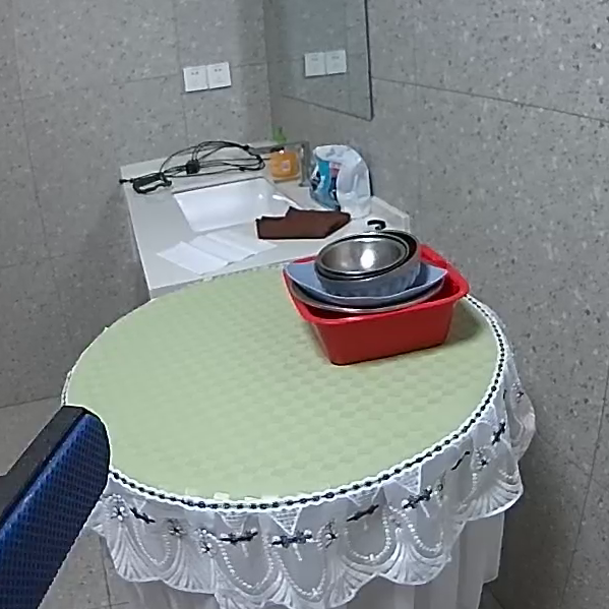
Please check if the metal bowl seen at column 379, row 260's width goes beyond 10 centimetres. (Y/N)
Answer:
Y
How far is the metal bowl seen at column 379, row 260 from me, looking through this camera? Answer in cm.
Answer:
83.0 centimetres
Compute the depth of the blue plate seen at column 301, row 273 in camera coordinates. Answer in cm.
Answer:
82.1 centimetres
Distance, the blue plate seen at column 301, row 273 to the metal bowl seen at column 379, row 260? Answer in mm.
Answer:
105 millimetres
